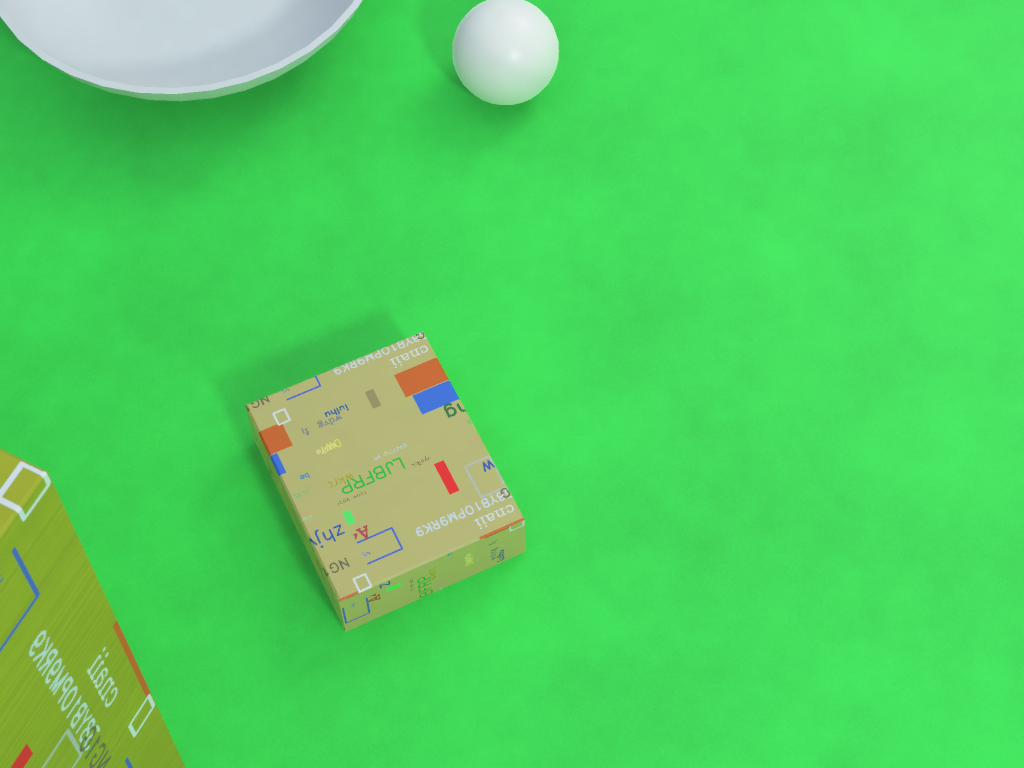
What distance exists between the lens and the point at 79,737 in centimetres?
57.8

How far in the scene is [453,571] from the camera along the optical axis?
2.322 ft

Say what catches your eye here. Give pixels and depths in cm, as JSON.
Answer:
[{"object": "box", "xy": [386, 480], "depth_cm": 70.7}]

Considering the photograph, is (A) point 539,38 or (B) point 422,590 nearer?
(B) point 422,590

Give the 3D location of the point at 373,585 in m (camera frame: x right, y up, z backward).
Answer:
(-0.047, -0.069, -0.688)

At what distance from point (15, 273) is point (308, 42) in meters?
0.150

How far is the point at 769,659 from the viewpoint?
27.61 inches

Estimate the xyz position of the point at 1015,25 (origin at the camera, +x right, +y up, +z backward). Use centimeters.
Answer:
(20.9, 14.9, -83.9)

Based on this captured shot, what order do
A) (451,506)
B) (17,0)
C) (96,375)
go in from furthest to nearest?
(17,0)
(96,375)
(451,506)

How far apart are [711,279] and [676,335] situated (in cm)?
2.9

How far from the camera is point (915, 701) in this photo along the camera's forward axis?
2.274 ft

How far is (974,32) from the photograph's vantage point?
83.8cm

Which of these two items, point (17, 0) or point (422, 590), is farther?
point (17, 0)

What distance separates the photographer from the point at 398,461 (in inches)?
27.98

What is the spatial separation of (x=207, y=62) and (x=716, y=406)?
25.8 cm

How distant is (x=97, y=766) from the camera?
60.1cm

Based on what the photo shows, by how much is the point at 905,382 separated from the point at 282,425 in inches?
9.14

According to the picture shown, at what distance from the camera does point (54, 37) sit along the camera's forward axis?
2.690 feet
